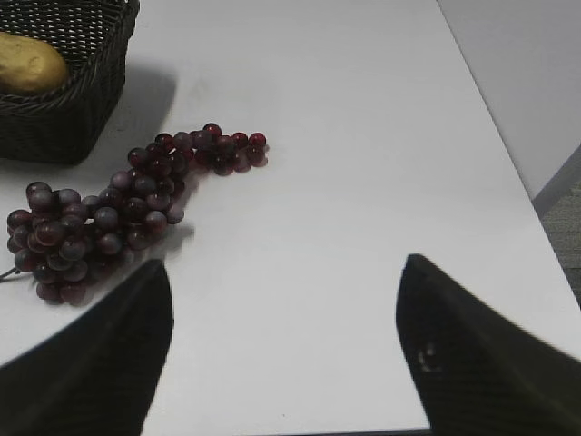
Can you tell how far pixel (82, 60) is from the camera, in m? 0.488 m
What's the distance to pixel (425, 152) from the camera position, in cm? 46.4 cm
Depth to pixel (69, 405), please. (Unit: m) 0.068 m
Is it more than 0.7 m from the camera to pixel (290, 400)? No
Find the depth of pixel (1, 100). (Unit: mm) 333 mm
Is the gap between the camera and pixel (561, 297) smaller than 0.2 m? No
